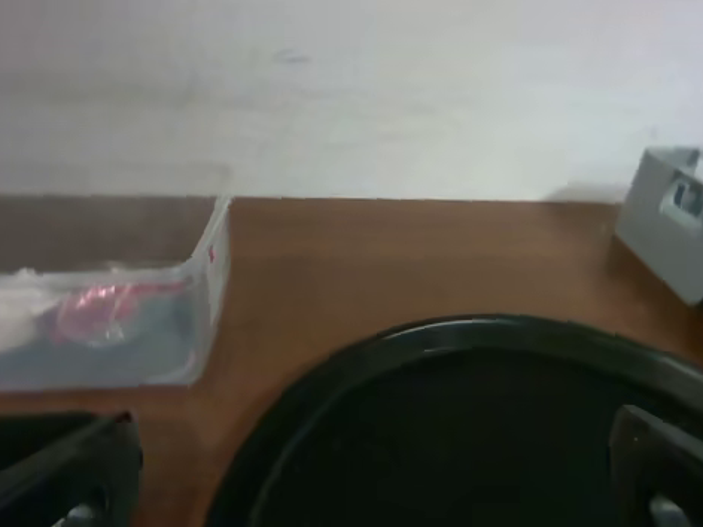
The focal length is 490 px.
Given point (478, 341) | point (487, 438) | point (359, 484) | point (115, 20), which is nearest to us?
point (359, 484)

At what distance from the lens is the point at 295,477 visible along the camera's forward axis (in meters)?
0.27

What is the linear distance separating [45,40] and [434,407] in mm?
558

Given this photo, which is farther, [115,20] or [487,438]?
[115,20]

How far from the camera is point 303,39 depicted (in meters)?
0.54

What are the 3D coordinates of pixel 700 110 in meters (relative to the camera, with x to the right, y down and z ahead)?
(0.443, -0.194, 0.582)

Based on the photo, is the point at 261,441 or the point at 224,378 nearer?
the point at 261,441

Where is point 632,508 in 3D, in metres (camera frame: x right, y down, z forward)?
(0.052, 0.045, 0.085)

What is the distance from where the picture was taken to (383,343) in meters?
0.35

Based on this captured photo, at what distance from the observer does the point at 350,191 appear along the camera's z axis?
2.063 feet

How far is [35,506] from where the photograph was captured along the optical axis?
0.07m

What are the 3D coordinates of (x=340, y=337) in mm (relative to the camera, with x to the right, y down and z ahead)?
(-8, 59, 387)

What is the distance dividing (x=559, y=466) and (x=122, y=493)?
263 mm

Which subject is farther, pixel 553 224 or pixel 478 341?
pixel 553 224

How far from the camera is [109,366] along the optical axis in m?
0.30

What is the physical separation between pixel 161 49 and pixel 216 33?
65 mm

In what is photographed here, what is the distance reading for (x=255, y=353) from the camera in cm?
36.8

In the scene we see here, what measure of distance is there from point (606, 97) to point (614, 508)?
19.43 inches

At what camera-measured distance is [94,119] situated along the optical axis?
0.58m

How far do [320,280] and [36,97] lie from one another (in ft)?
1.33

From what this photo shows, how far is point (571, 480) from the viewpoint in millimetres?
272

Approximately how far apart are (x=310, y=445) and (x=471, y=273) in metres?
0.25

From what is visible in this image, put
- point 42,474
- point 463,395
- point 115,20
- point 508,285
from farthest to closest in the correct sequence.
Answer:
1. point 115,20
2. point 508,285
3. point 463,395
4. point 42,474
